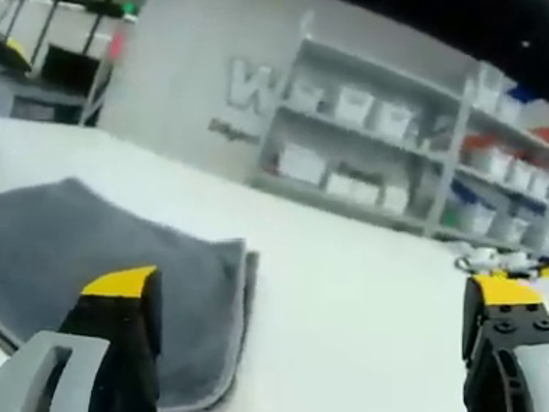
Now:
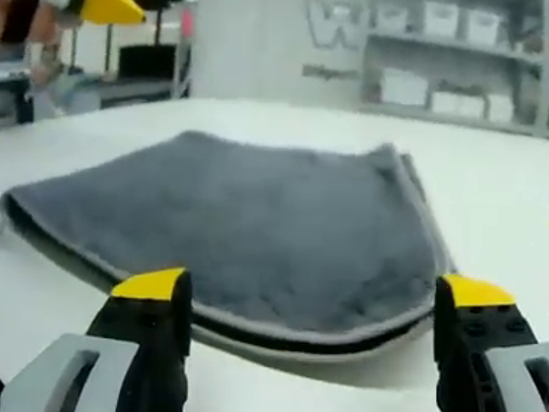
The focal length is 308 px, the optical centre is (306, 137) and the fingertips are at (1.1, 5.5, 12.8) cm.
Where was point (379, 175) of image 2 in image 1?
[222, 269]
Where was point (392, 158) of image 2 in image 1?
[239, 255]
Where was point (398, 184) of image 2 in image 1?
[234, 282]
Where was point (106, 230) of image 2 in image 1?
out of view
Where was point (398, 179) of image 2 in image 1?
[235, 278]
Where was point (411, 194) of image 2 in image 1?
[239, 296]
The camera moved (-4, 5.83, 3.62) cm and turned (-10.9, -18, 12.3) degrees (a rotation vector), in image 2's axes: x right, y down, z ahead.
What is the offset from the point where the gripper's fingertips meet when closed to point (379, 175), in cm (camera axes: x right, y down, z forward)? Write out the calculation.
In image 1: (222, 269)
Lens distortion: too large to triangulate
Estimated depth ≈ 36.8 cm
Right of the camera ≈ 8.9 cm
Down from the camera ≈ 4.7 cm
Offset = (right, down, depth) - fingertips = (8.9, 4.7, 36.8) - (1.1, 5.5, 12.8) = (7.8, -0.8, 24.0) cm
Between the fingers? no
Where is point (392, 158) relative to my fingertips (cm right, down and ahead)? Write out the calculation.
In image 1: (239, 255)
Lens distortion: too large to triangulate
Estimated depth ≈ 37.2 cm
Right of the camera ≈ 10.7 cm
Down from the camera ≈ 2.6 cm
Offset = (right, down, depth) - fingertips = (10.7, 2.6, 37.2) - (1.1, 5.5, 12.8) = (9.6, -2.9, 24.4) cm
Between the fingers? no
